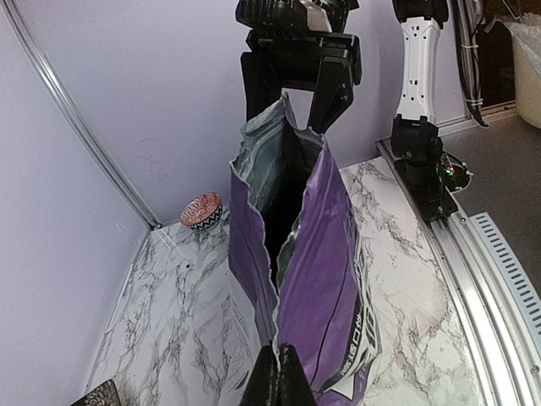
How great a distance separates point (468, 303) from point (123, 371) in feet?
2.040

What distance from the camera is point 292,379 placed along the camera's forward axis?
0.069 meters

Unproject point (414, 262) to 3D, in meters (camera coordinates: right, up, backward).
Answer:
(0.218, -0.085, -0.408)

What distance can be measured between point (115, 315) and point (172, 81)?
58.8 cm

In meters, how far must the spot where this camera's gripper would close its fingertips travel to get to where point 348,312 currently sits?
0.047

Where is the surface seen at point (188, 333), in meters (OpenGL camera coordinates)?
(-0.163, -0.231, -0.479)

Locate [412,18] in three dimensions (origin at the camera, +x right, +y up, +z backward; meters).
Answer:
(0.241, 0.335, -0.386)

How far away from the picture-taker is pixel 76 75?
58.6 cm

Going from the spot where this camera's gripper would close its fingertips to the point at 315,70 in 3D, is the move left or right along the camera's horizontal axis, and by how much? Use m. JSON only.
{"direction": "right", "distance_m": 0.035}

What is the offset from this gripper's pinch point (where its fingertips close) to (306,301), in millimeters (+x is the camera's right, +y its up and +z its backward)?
(11, 17, -13)

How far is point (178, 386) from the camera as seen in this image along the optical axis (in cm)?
39.8

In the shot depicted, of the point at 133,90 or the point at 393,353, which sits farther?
the point at 133,90

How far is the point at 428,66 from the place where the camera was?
0.397 meters

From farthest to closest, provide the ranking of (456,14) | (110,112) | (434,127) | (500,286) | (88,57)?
(110,112), (88,57), (456,14), (434,127), (500,286)

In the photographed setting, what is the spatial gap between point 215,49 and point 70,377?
806 mm

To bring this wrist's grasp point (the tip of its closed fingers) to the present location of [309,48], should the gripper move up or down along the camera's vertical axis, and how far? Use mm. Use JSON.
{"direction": "up", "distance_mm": 193}

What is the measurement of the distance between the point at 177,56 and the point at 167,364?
65.2cm

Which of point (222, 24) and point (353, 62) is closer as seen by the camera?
point (353, 62)

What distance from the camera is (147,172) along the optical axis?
777 millimetres

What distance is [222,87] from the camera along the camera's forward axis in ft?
2.055

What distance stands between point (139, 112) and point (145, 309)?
49.0cm

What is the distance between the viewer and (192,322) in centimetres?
49.7

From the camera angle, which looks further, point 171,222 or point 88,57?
point 171,222

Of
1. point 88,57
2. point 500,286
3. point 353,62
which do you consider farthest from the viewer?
point 88,57

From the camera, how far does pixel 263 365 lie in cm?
7.7

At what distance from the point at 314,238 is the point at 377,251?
0.378 m

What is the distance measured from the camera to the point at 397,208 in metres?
0.506
